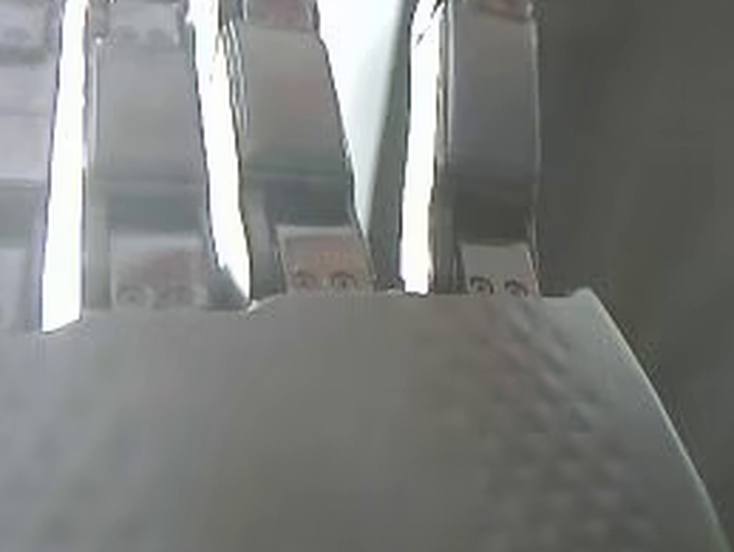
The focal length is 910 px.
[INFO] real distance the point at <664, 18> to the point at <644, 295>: 0.269 metres.
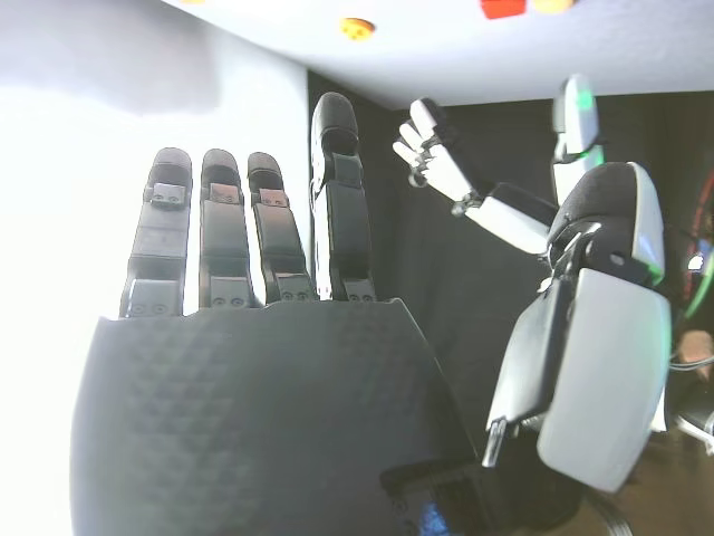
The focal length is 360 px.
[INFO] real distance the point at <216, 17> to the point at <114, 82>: 0.138 metres.
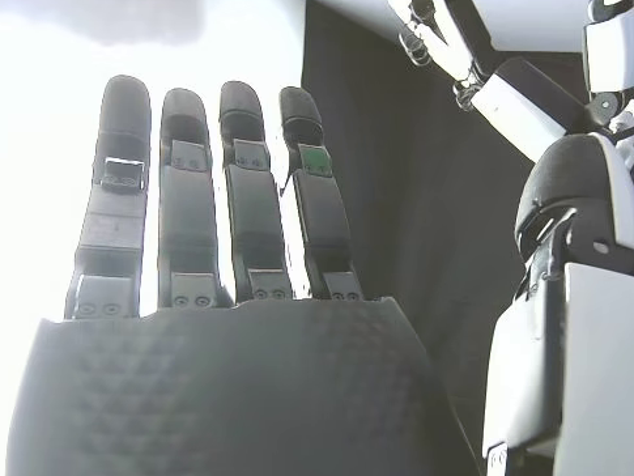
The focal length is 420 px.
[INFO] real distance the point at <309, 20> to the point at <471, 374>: 0.792 metres.
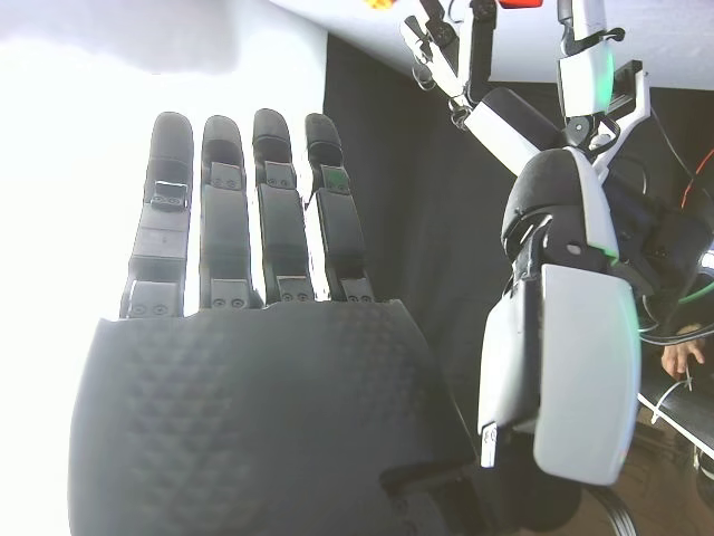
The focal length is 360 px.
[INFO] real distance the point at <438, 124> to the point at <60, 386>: 0.872 metres.
